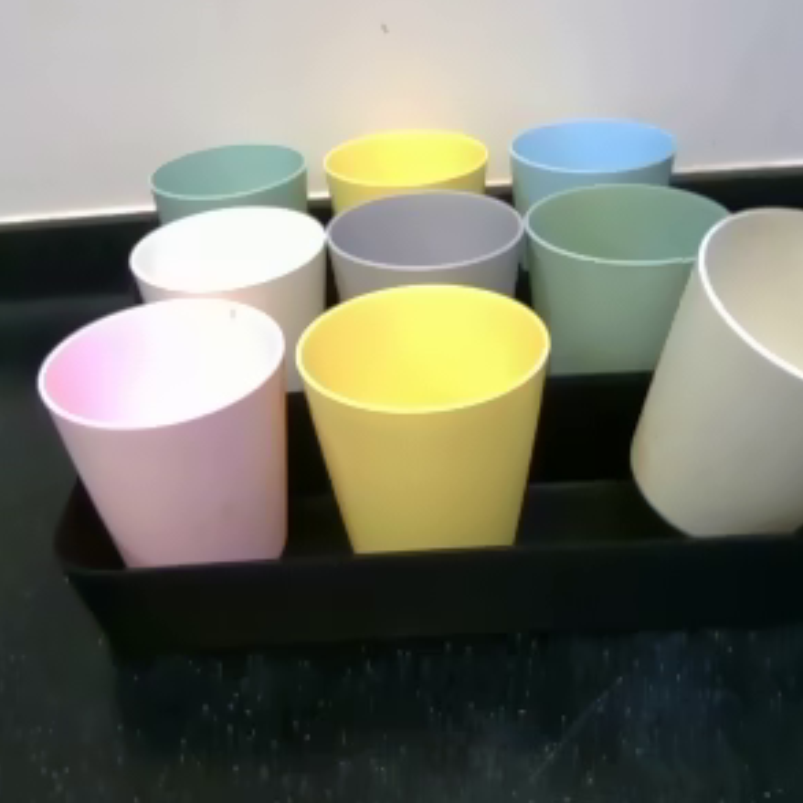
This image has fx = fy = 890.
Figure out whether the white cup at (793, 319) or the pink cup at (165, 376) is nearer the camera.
The white cup.

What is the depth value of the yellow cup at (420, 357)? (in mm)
About 329 mm.

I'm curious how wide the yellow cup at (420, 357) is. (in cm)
About 7.0 cm.

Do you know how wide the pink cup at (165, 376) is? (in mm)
About 70 mm.

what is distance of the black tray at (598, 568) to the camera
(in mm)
About 280 mm.

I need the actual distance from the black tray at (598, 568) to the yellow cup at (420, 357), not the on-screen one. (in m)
About 0.100 m.

